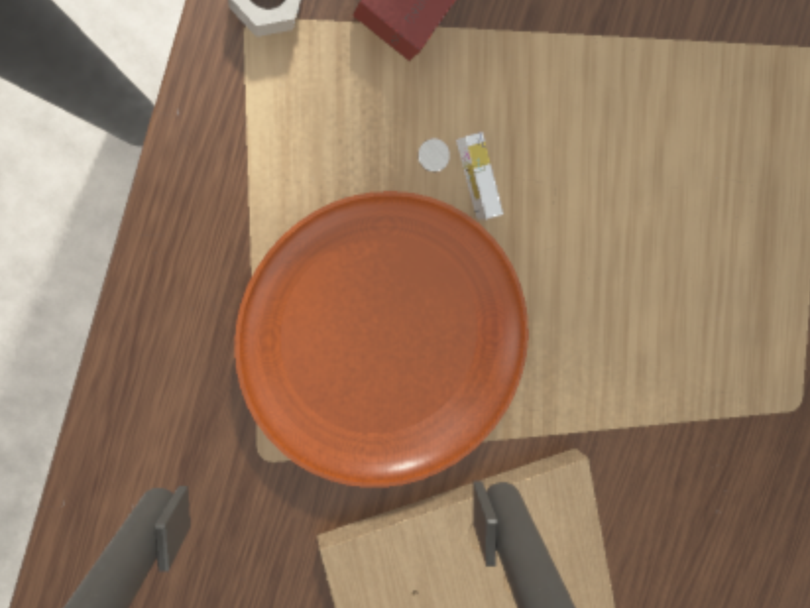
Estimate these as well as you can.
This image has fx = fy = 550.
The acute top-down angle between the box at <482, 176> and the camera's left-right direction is 74 deg.
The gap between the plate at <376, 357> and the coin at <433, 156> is 1.0 inches.
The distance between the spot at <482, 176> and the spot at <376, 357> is 5.3 inches.
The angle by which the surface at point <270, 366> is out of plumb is 63 deg.
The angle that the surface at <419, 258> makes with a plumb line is 90 deg.
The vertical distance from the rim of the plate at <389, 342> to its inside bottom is 0.8 inches.
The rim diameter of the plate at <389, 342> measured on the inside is 7.1 inches.
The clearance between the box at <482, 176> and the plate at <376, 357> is 0.3 inches.
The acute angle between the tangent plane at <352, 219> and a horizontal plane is 32 deg.
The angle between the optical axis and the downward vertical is 18 deg.
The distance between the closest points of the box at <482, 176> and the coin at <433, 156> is 0.3 inches.
